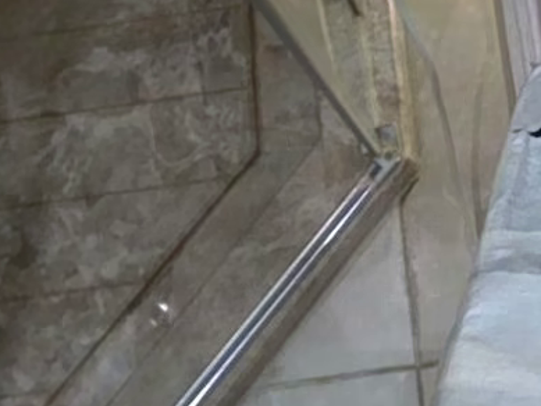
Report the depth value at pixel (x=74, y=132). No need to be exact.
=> 87 centimeters
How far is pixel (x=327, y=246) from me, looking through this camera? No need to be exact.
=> 78 centimeters
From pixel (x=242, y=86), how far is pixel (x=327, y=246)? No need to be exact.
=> 17 centimeters
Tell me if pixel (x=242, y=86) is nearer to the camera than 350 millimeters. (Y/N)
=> N
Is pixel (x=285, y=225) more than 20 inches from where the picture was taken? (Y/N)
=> Y
